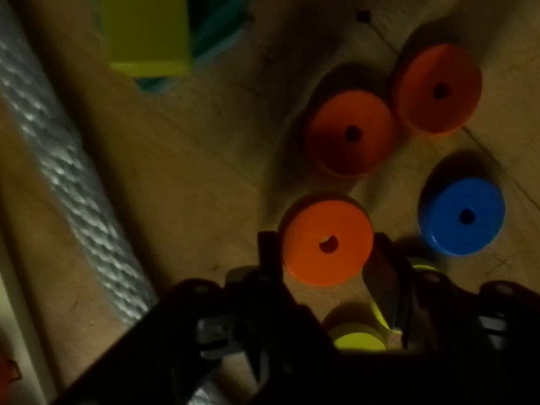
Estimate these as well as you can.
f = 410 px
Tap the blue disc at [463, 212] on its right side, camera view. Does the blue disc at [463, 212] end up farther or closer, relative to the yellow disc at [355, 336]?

closer

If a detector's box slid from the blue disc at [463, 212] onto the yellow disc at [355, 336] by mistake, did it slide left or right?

left

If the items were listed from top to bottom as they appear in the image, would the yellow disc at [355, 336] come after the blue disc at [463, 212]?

yes

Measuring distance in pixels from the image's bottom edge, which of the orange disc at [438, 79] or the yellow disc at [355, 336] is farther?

the orange disc

